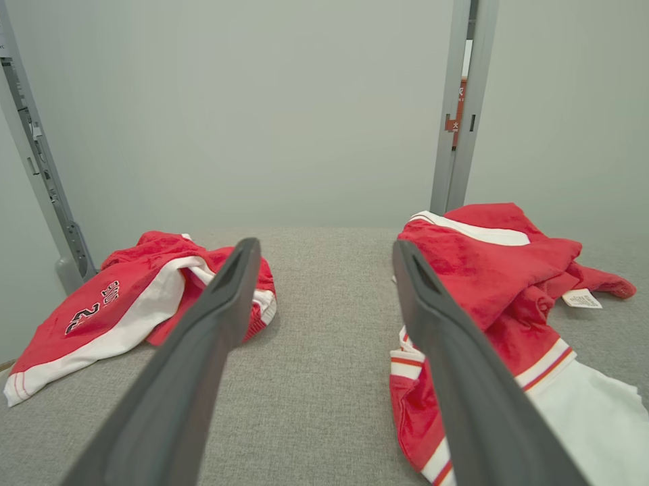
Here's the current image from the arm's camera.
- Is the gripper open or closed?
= The gripper is open.
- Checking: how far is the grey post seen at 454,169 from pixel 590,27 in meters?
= 0.354
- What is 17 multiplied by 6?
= It's 102
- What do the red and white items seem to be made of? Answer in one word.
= Fabric
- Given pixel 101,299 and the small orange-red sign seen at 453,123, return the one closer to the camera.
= pixel 101,299
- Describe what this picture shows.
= Two dark gripper fingers reach over a grey surface with a red and white garment lying crumpled on each side, in front of pale panels with grey metal posts.
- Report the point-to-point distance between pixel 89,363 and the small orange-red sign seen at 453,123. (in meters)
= 0.741
